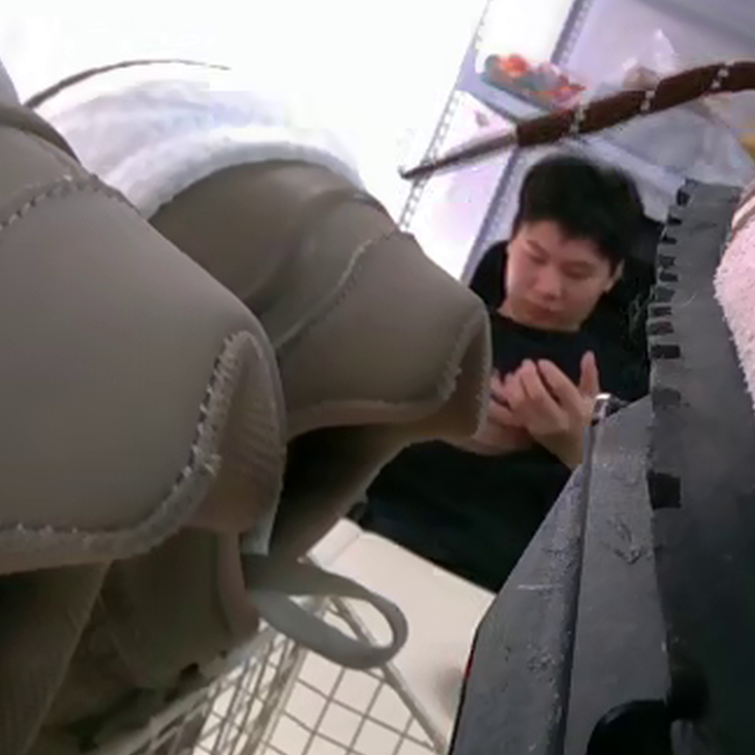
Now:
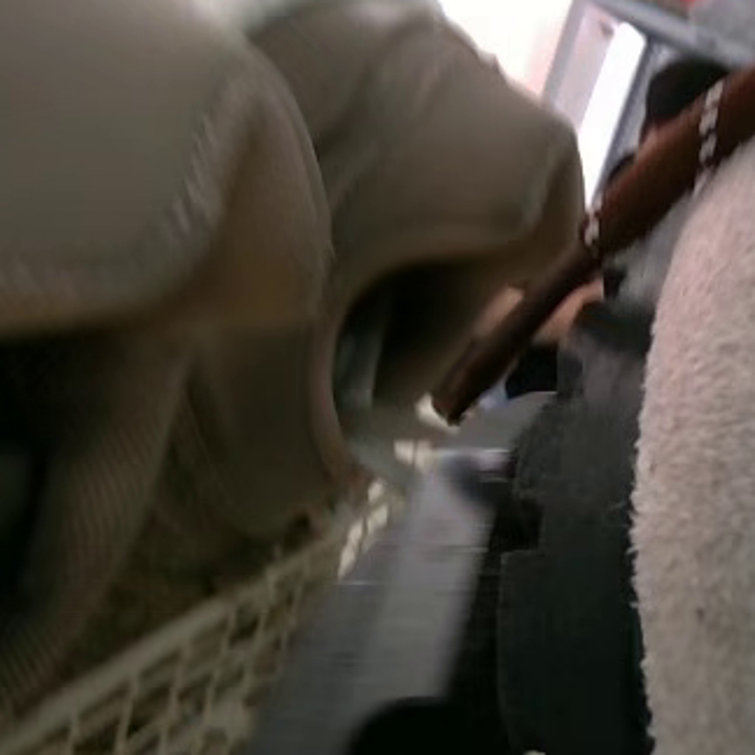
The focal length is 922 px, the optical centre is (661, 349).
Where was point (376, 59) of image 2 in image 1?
[303, 230]
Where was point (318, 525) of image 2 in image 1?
[206, 671]
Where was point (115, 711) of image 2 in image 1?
out of view
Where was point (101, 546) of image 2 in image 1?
[15, 729]
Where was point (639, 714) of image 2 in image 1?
on the gripper
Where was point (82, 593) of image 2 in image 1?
out of view
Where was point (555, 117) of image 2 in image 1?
[470, 293]
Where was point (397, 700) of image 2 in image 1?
on the gripper
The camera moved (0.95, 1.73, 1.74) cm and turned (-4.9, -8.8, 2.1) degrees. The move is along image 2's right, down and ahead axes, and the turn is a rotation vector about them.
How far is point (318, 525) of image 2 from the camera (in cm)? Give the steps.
Match in image 1: (206, 671)
Lens distortion: small
Corrected for the turn = (206, 671) rotated by (4.9, 8.8, -2.1) degrees = (389, 581)
Shift in x = 389 - 318 = 71 px
Pixels from centre = 389 - 661 = -272 px
Depth = (focal length * move right - pixels from centre * move ahead) / shift = (922 * 0.95 - (-272) * 1.74) / 71 = (875.9 - (-473.28)) / 71 = 1349.18 / 71 = 19.0 cm
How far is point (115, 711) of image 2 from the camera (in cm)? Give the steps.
Match in image 1: out of view, so can't triangulate
Depth by eye ≈ 16.2 cm
